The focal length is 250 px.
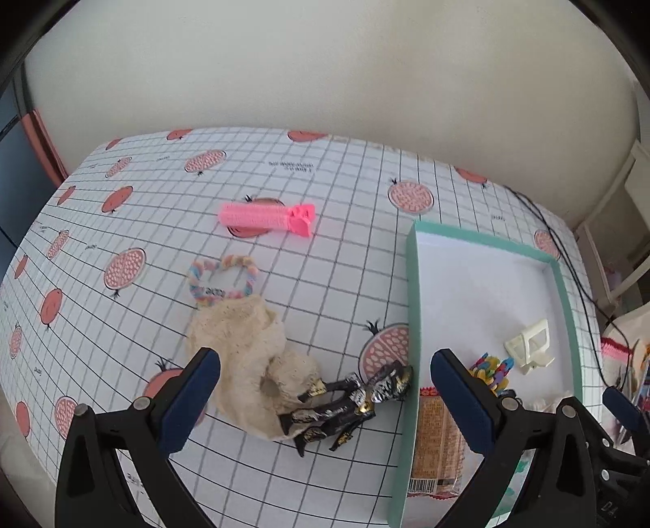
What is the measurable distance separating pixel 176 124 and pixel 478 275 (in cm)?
70.0

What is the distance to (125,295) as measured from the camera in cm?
21.9

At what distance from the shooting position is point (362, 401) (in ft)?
0.510

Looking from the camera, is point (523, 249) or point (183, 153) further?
point (183, 153)

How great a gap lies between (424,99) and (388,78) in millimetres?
70

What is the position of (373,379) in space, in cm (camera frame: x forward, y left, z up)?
(17.0, -3.7, -7.4)

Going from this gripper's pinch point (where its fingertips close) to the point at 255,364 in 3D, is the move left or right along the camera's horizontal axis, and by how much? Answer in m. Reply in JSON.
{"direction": "left", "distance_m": 0.047}

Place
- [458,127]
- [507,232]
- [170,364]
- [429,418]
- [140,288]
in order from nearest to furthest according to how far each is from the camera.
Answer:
[429,418] → [170,364] → [140,288] → [507,232] → [458,127]

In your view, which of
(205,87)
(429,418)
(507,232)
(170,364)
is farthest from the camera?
(205,87)

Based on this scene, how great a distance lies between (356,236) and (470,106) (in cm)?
32.7

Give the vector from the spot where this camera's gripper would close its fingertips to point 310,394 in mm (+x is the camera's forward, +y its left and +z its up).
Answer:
(24, 9, -42)

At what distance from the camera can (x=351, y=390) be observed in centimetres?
16.3

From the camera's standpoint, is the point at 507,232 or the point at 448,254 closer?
the point at 448,254

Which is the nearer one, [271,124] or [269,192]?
[269,192]

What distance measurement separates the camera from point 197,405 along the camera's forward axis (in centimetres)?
7.5

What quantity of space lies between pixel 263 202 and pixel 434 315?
9.15 inches

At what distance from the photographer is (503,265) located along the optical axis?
250mm

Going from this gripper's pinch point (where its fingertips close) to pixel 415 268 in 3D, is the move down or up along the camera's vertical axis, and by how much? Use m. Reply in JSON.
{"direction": "up", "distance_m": 0.044}

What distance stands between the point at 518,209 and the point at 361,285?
0.329 meters

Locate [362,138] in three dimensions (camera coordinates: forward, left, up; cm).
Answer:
(41.7, -7.3, 26.7)

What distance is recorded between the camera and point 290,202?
289 millimetres

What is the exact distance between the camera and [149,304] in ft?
0.710

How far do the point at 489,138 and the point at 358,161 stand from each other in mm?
261

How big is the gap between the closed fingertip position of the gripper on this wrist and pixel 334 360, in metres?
0.078

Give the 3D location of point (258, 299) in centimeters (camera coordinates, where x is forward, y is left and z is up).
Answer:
(19.1, 5.1, -1.6)

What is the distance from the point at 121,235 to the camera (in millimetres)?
263

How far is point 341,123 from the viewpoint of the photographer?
400mm
